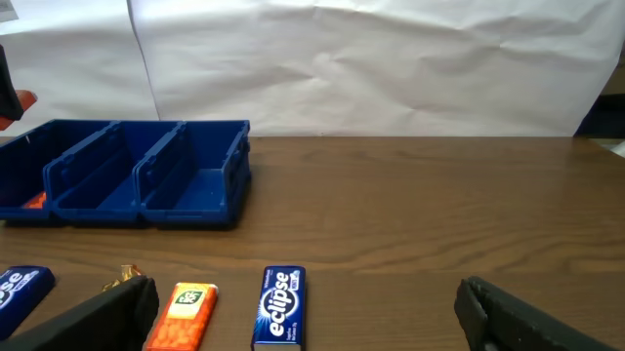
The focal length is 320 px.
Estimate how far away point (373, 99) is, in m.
0.578
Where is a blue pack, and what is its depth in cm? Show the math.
Pixel: (278, 328)
Opposite edges: (258, 307), (304, 309)
Size in pixels = √((304 − 258)² + (309 − 307)²) = 46 px
Actual size ≈ 3.7 cm
Depth = focal length × actual size ÷ size in pixels = 320 × 3.7 ÷ 46 = 25.7 cm
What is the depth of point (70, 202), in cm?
37.2
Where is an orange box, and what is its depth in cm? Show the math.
Pixel: (183, 322)
Opposite edges: (165, 311), (205, 327)
Size in pixels = √((205 − 165)² + (327 − 311)²) = 43 px
Actual size ≈ 3.7 cm
Depth = focal length × actual size ÷ size in pixels = 320 × 3.7 ÷ 43 = 27.5 cm
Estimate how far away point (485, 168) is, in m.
0.512
